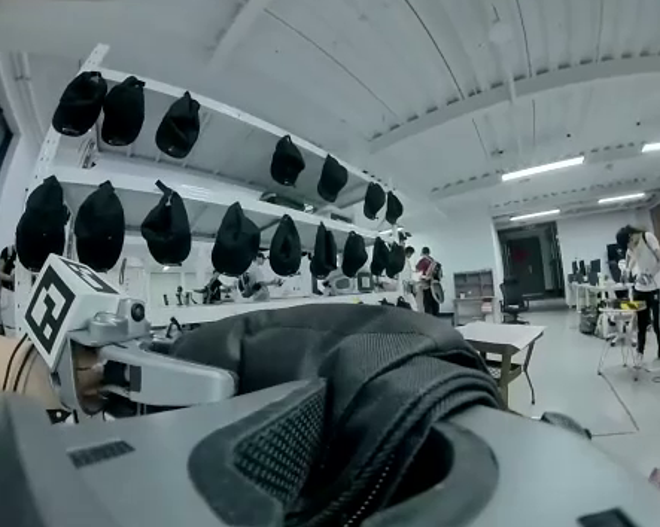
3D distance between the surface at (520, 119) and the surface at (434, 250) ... 3.05 metres
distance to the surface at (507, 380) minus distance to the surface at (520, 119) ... -0.77 metres
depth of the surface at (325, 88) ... 1.80 metres
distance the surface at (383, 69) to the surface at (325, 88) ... 0.55 metres
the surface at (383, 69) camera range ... 1.57 metres
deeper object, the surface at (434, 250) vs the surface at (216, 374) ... The surface at (434, 250)
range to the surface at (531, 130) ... 1.96 metres
